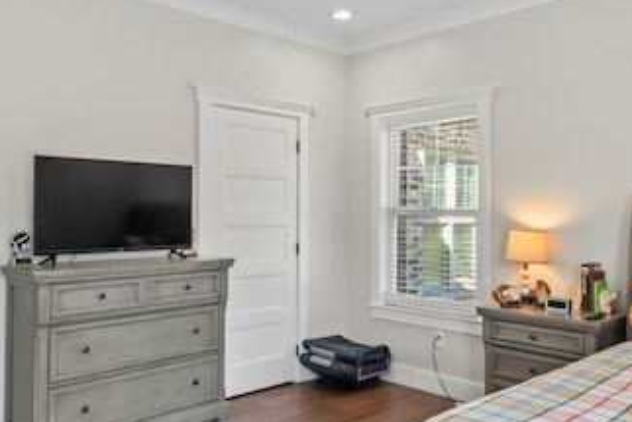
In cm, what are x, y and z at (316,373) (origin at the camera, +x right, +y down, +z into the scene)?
(2, 126, 456)

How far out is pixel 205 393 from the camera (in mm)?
3526

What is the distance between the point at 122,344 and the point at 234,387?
129 cm

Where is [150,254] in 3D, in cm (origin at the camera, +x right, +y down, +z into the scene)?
(-103, 27, 377)

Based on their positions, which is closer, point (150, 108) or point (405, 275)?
point (150, 108)

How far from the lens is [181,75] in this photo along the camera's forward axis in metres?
3.98

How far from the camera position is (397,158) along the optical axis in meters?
4.69

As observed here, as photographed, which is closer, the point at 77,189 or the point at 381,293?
the point at 77,189

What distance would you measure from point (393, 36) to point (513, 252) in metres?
1.98

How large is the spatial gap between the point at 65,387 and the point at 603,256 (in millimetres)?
3019

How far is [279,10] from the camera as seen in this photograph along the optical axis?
13.9 ft

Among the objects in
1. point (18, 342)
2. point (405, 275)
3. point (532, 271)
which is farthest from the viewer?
point (405, 275)

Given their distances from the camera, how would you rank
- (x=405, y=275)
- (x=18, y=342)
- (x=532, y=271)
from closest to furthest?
(x=18, y=342) → (x=532, y=271) → (x=405, y=275)

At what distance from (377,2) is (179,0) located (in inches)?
51.7

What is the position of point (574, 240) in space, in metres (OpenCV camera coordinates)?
(1.58, 0.18, 3.53)

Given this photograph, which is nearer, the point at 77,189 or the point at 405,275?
the point at 77,189

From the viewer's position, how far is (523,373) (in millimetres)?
3240

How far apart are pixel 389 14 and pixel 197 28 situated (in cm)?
136

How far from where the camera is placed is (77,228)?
3.35 m

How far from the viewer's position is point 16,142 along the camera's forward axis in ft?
10.8

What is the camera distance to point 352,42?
16.0 ft

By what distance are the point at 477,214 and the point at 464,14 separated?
1389 millimetres

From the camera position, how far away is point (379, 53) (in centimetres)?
471
